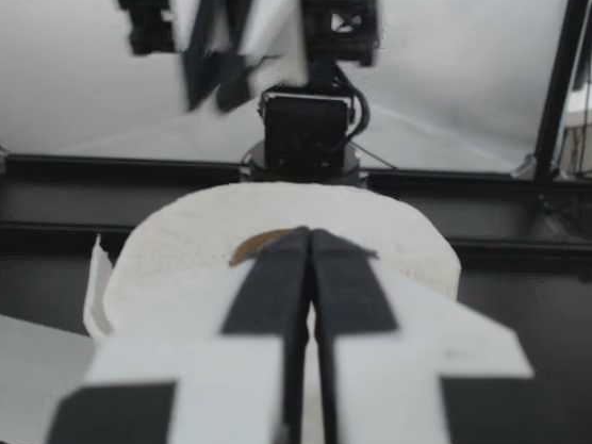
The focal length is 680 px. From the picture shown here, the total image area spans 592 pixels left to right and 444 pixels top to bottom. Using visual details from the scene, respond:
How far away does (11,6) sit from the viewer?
0.795m

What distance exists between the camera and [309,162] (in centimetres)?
66.8

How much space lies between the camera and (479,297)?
0.641 m

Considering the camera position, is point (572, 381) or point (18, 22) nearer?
point (572, 381)

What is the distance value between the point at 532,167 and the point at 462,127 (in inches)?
3.97

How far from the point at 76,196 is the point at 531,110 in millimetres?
557

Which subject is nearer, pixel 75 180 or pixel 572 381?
pixel 572 381

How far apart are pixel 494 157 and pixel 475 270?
0.250 m

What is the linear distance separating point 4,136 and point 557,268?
68.0 centimetres

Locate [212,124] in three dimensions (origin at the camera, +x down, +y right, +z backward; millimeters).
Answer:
(-127, -108, -880)

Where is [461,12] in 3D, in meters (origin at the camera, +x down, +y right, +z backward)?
(-0.247, 0.194, -0.789)

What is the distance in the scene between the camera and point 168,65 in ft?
2.758

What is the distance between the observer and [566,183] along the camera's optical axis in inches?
31.74

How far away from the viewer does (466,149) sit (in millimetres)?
873

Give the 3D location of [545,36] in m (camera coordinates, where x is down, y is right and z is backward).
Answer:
(-0.219, 0.294, -0.790)

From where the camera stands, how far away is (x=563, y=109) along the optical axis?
0.815m

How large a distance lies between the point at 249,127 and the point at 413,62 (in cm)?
22.3

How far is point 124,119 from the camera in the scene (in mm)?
872

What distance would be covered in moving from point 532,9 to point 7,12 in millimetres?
610

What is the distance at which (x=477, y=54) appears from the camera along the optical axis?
31.97 inches

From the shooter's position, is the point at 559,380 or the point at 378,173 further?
the point at 378,173
